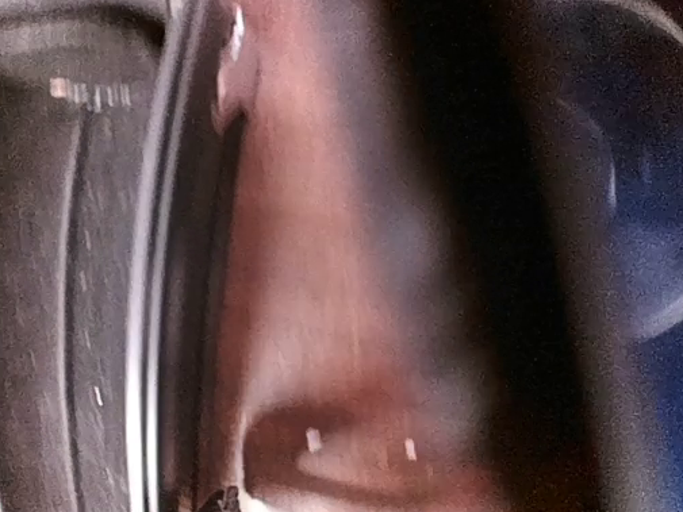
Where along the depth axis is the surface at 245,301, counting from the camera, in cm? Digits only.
9.5
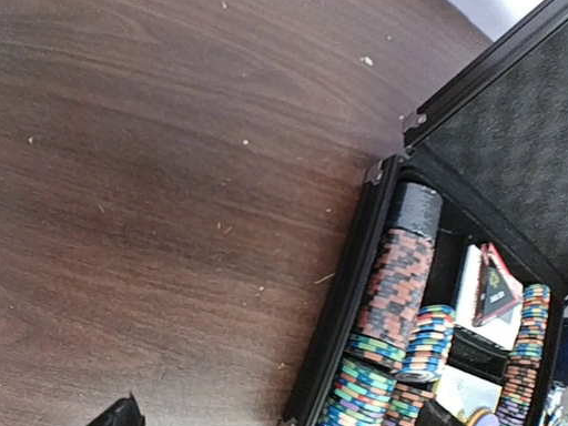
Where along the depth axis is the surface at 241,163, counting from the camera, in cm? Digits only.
22.7
